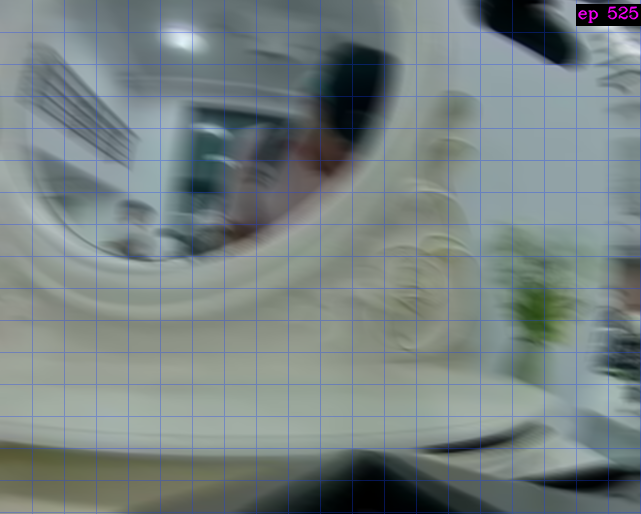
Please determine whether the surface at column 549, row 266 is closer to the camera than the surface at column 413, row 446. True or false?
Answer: False.
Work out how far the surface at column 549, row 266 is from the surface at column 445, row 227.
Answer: 12.0 centimetres.
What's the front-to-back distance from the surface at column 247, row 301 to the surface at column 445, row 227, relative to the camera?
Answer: 5.1 centimetres.
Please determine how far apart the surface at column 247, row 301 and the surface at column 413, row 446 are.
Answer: 18.0 centimetres.
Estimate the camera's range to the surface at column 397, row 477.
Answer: 6.6 centimetres.
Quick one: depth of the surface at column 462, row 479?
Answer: 6.0 centimetres.
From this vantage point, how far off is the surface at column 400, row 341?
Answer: 28.5 centimetres.
